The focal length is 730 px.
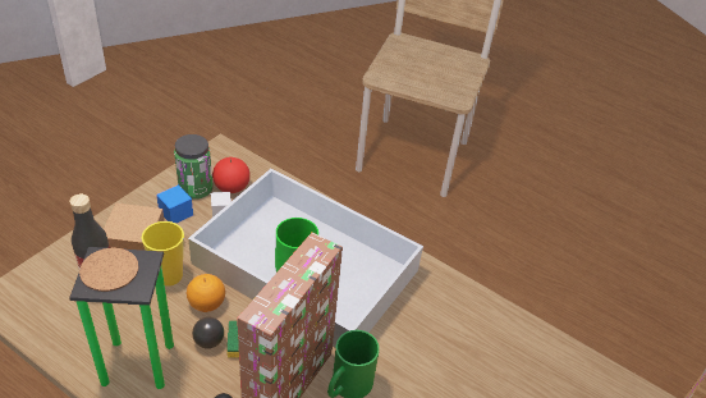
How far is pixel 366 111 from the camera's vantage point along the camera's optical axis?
2.94 metres

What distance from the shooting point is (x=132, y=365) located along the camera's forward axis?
130.6 centimetres

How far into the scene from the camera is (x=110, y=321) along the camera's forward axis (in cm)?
128.3

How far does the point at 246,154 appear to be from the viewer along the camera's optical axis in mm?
1741

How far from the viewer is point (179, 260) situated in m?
1.40

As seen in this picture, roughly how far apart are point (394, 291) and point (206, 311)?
359mm

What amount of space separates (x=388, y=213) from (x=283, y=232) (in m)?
1.55

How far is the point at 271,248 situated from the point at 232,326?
22.7 cm

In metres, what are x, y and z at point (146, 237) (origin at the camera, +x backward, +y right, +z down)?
(-1.393, -0.386, 0.072)

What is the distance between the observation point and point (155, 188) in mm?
1633

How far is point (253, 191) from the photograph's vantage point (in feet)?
5.13

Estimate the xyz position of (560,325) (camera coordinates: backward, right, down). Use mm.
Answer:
(-2632, 757, 461)

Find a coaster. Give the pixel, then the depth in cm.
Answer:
[109,269], 114.2 cm

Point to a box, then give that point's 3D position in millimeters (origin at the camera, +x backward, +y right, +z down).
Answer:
[288,333], at (-1084, -95, 198)

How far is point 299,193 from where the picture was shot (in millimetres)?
1583

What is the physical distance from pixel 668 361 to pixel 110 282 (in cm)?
211.0

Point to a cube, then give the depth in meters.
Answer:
[175, 204], 1.531 meters
